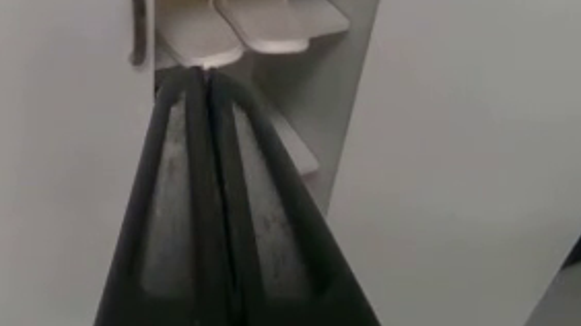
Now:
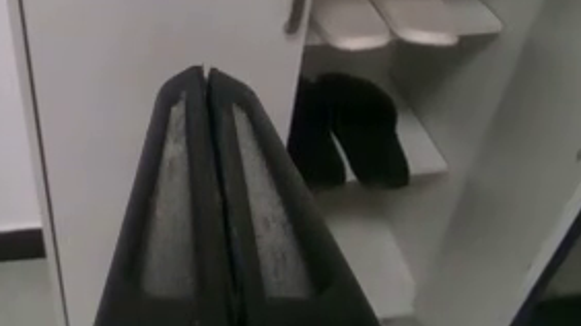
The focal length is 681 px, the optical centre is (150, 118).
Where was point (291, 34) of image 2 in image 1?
[138, 64]
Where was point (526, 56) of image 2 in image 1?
[375, 52]
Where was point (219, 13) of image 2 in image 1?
[58, 52]
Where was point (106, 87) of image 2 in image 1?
out of view
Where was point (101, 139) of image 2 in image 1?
out of view
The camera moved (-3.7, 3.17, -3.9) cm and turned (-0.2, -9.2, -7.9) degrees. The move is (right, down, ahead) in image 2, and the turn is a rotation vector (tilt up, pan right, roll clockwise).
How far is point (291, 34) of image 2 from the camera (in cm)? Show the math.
Match in image 1: (138, 64)
Lens distortion: small
With the camera's turn undone = (138, 64) rotated by (0.2, 9.2, 7.9) degrees = (256, 67)
Parallax in x = 256 - 291 = -35 px
Pixels from centre = 256 - 150 = 106 px
Depth = (focal length * move right - pixels from centre * move ahead) / parallax = (681 * (-3.7) - 106 * (-3.9)) / (-35) = (-2519.7 - (-413.4)) / (-35) = -2106.3 / (-35) = 60.2 cm
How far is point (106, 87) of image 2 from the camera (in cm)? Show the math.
Match in image 1: out of view, so can't triangulate
Depth by eye ≈ 60.5 cm
